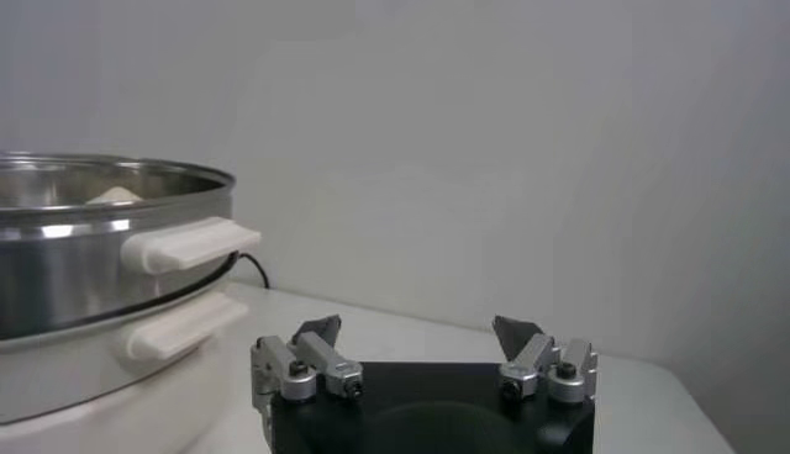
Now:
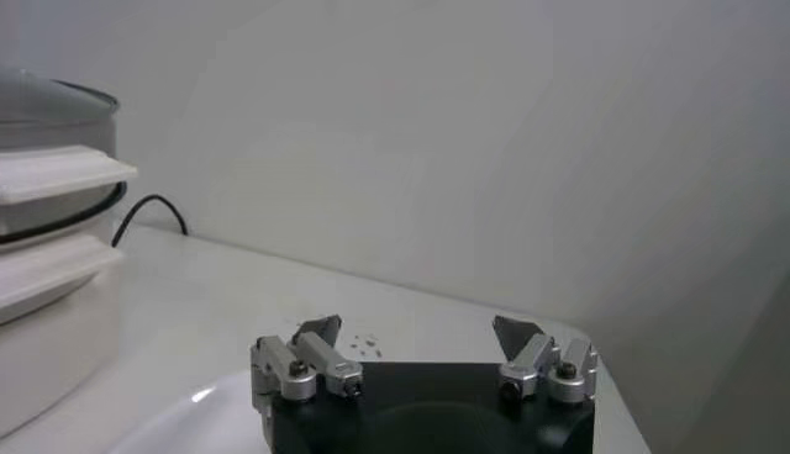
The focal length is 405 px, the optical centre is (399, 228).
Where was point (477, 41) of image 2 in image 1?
[536, 92]
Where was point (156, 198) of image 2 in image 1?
[245, 255]
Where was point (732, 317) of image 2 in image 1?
out of view
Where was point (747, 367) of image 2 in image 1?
out of view
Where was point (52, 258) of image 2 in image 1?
[197, 314]
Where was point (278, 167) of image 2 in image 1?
[353, 221]
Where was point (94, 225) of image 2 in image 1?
[221, 283]
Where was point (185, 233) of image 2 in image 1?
[268, 287]
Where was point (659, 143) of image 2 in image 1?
[734, 172]
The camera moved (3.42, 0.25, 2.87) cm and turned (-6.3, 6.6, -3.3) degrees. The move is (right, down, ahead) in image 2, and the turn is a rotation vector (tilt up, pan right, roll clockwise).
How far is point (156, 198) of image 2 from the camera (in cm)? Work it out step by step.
Match in image 1: (245, 255)
Lens distortion: small
Without the rotation = (245, 255) rotated by (6.3, -6.6, 3.3) degrees = (189, 200)
Shift in x = 189 - 156 = 33 px
Pixels from centre = 189 - 399 = -210 px
Depth = (focal length × move right - pixels from centre × move ahead) / shift = (405 × 3.42 - (-210) × 2.87) / 33 = (1385.1 - (-602.7)) / 33 = 1987.8 / 33 = 60.2 cm
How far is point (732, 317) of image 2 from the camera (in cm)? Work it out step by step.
Match in image 1: out of view, so can't triangulate
Depth ≈ 54.4 cm
